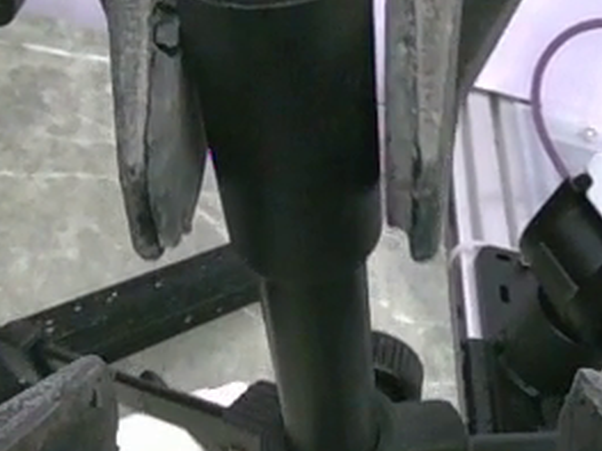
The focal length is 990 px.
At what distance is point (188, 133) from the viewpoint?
10.2 cm

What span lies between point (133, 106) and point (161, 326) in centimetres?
45.9

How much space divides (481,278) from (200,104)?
1.896 ft

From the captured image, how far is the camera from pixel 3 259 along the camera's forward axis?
0.579 meters

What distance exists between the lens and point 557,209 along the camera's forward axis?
538mm

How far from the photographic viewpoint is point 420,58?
95 mm

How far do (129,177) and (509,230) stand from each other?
644 mm

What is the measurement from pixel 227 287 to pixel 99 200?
0.116 metres

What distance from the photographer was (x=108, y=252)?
60.4 cm

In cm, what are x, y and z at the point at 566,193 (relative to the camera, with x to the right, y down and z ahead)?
(14.6, -1.7, 53.5)

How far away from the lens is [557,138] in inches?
32.23

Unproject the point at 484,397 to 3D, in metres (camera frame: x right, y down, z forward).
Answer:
(0.113, 0.105, 0.596)

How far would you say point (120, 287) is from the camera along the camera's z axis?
21.41 inches

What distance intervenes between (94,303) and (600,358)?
0.286m

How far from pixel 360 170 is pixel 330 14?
0.067 feet

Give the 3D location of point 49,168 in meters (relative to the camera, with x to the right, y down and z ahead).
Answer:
(-0.157, -0.035, 0.639)

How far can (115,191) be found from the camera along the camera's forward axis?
0.641m

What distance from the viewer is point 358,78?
96 millimetres
